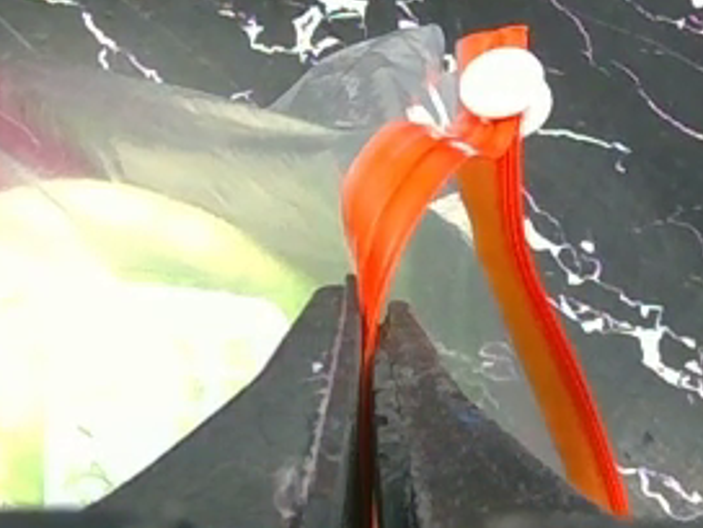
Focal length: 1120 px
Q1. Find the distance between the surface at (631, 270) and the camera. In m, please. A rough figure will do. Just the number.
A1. 0.39

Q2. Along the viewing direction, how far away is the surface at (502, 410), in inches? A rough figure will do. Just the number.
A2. 14

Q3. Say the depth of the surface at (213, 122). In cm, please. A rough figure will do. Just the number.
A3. 38

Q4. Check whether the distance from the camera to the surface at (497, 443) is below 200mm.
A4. yes

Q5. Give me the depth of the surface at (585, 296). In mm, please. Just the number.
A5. 381

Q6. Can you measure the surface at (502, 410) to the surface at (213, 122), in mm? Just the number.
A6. 135

